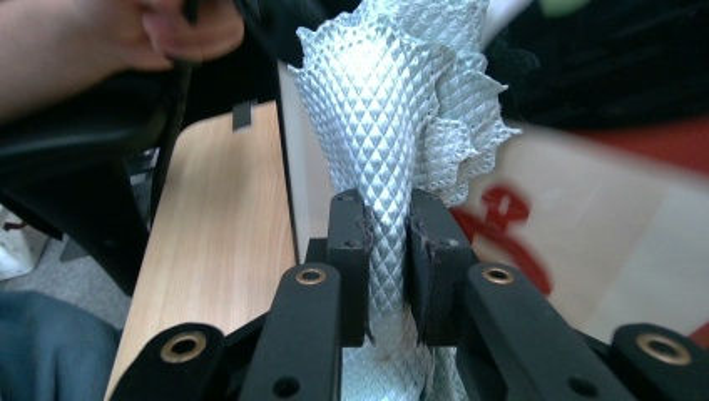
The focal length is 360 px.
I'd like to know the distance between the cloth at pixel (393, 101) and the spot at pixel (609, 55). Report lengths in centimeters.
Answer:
4.7 cm
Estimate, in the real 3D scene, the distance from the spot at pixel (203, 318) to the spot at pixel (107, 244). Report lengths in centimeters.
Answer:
18.7 cm
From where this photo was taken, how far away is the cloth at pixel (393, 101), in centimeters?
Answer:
8.7 cm
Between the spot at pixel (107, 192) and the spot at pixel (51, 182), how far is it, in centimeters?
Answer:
4.2 cm
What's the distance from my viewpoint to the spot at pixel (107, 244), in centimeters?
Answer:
36.2 cm
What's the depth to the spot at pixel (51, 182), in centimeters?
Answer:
29.6 cm
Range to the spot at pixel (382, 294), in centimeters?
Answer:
9.0 cm
